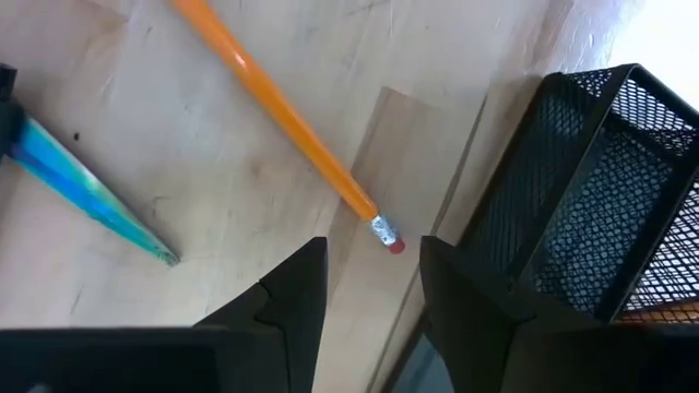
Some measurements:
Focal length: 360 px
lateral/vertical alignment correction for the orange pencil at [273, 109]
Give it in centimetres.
left 3.7 centimeters, up 4.0 centimeters
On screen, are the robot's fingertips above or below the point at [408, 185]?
below
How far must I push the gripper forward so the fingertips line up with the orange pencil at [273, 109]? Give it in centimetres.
about 3.5 centimeters
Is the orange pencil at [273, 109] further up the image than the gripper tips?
yes
